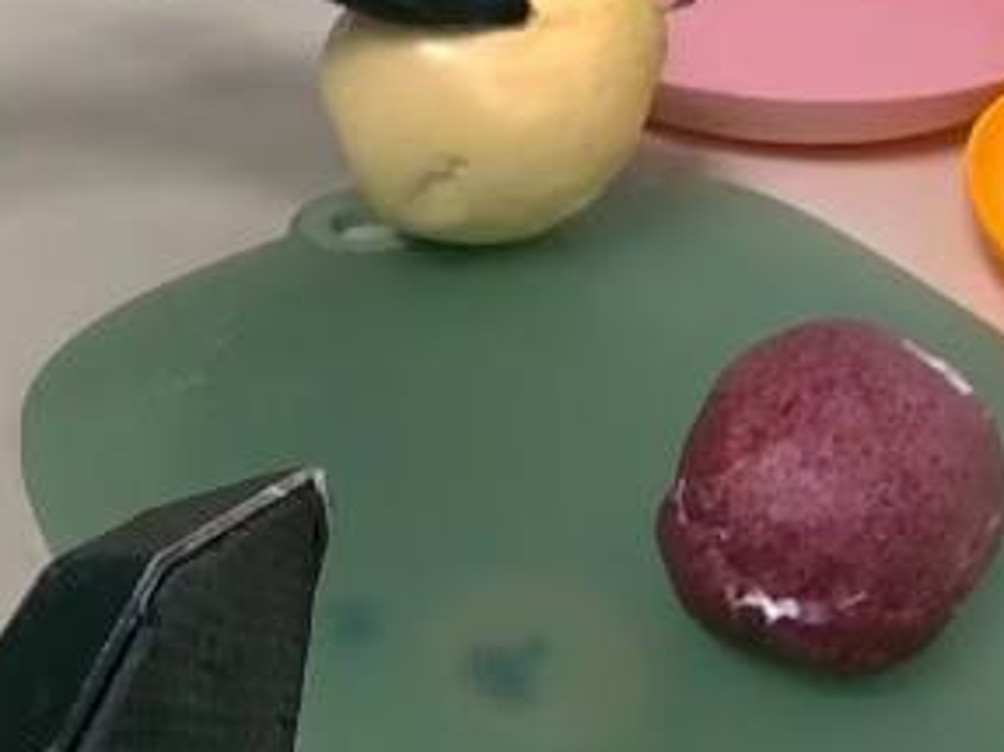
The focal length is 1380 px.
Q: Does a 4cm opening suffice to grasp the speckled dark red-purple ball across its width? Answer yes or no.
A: No.
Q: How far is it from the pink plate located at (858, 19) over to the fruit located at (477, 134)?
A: Roughly 21.7cm.
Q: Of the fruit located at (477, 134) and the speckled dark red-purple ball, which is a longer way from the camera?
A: The fruit.
